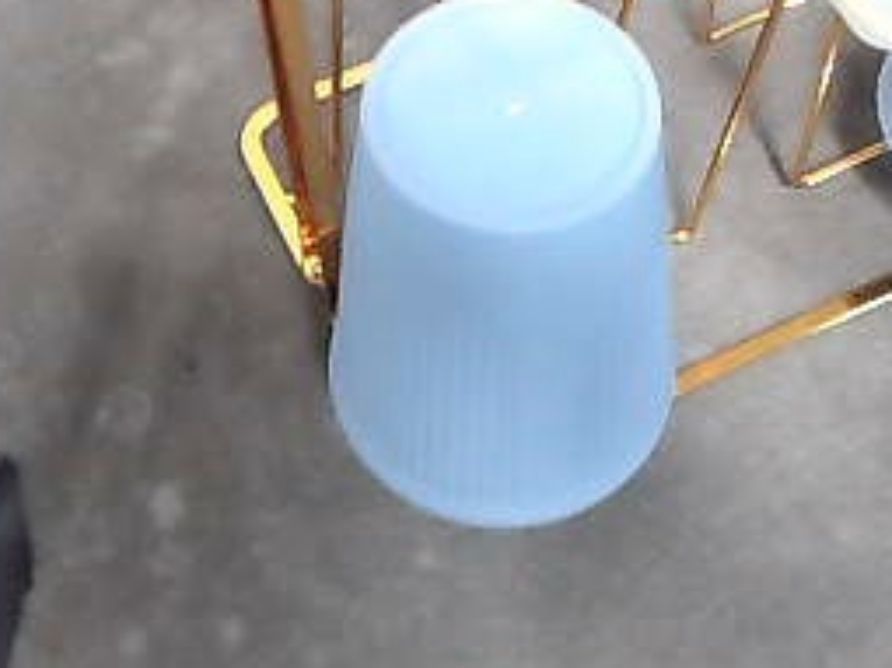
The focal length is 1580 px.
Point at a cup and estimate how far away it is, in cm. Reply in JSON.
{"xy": [505, 253], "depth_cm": 27.9}
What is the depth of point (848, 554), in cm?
40.5
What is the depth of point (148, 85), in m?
0.47
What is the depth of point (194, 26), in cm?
48.0
